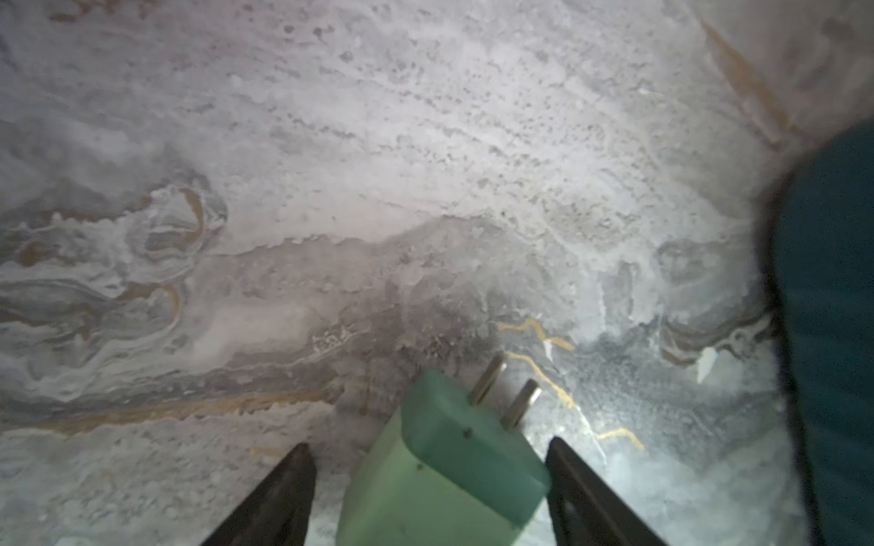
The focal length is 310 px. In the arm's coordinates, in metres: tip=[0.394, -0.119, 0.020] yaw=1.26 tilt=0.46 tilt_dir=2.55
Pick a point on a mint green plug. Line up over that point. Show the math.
Mint green plug: at (439, 468)
Where the gripper would land: (430, 450)
Offset right in the image ≈ -0.001 m
Offset up in the image ≈ 0.008 m (measured parallel to the ground, though from here the point appears below the landing spot)
Image right, in the arm's axes = (cos(yaw), sin(yaw)) = (cos(1.26), sin(1.26)) = (0.306, 0.952)
Image up, in the arm's axes = (-sin(yaw), cos(yaw)) = (-0.952, 0.306)
Move = offset right × image right + offset up × image up = -0.001 × (0.306, 0.952) + 0.008 × (-0.952, 0.306) = (-0.008, 0.001) m
Target = tip + move = (0.394, -0.119) + (-0.008, 0.001) = (0.386, -0.118) m
Length of the move = √((-0.008)² + 0.001²) = 0.008 m
Lined up before the move (within 0.02 m)? 0.008 < 0.02, so yes
